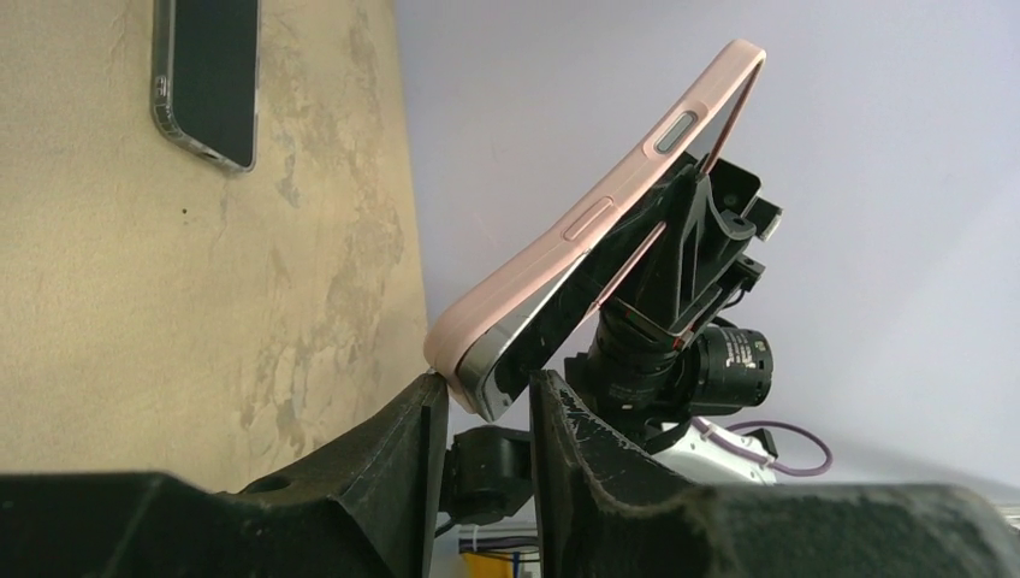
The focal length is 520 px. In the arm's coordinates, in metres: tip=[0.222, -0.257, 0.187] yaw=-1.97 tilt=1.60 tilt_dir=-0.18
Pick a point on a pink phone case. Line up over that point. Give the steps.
Pink phone case: pixel (546, 259)
Spot straight below the gripper: (490, 381)
Error right in the picture ≈ -0.032 m (as if seen from straight overhead; perspective puts the point's pixel right of the landing spot)
Error up in the picture ≈ 0.011 m
Picture right, in the arm's axes = (cos(yaw), sin(yaw)) = (cos(-1.97), sin(-1.97)) = (-0.389, -0.921)
Picture up, in the arm's axes = (-sin(yaw), cos(yaw)) = (0.921, -0.389)
Move = error right × picture right + error up × picture up = -0.032 × (-0.389, -0.921) + 0.011 × (0.921, -0.389) = (0.023, 0.025) m
New position = tip + move = (0.222, -0.257) + (0.023, 0.025) = (0.245, -0.232) m
Distance to move = √(0.023² + 0.025²) = 0.034 m
Lined up to begin with (within 0.02 m)? 0.034 ≥ 0.02, so no
